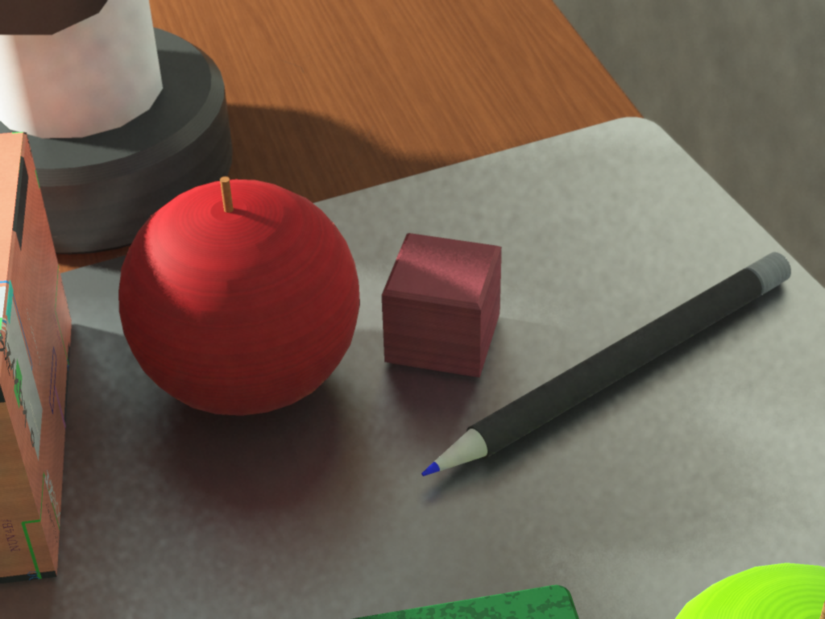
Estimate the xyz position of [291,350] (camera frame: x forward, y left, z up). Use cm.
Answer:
(38.5, 3.2, -1.1)

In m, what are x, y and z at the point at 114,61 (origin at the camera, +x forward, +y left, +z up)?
(0.459, 0.095, 0.079)

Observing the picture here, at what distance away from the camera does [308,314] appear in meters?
0.385

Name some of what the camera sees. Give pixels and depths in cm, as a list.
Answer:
- pen [613,363]: 42.0 cm

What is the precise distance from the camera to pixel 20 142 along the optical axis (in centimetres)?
39.9

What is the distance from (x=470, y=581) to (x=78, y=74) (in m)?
0.205

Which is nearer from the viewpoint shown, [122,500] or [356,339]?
[122,500]

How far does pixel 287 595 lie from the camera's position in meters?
0.371

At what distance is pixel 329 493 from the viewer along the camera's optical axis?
15.60 inches

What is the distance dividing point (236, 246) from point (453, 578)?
0.341 ft

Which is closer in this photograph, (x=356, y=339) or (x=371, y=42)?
(x=356, y=339)

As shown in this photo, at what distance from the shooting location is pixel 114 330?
448mm

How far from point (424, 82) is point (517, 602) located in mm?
271

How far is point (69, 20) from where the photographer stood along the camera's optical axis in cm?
42.6

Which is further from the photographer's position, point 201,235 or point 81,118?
point 81,118

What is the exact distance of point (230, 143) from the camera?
50.7cm

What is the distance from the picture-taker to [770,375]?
0.427 m

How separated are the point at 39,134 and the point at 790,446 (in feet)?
0.836
